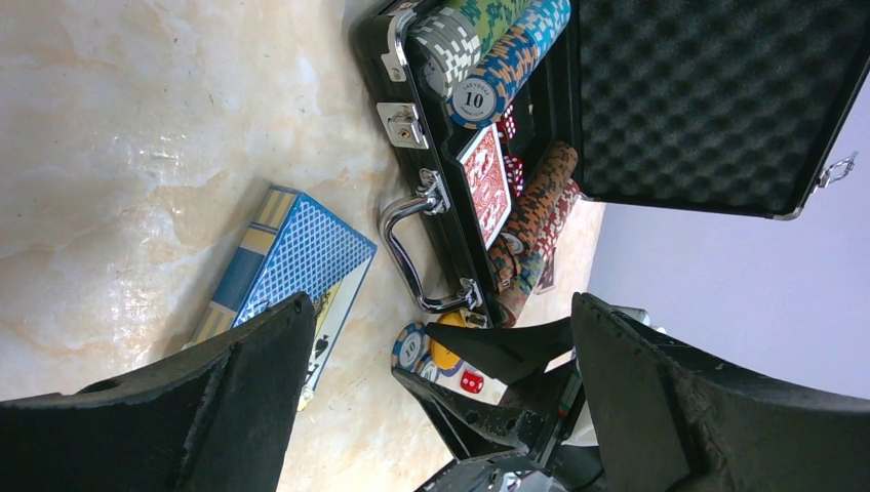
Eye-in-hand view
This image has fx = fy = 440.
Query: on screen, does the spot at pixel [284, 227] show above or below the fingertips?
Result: Above.
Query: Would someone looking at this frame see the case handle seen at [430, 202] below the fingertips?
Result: No.
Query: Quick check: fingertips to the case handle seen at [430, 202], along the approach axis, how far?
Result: 11 cm.
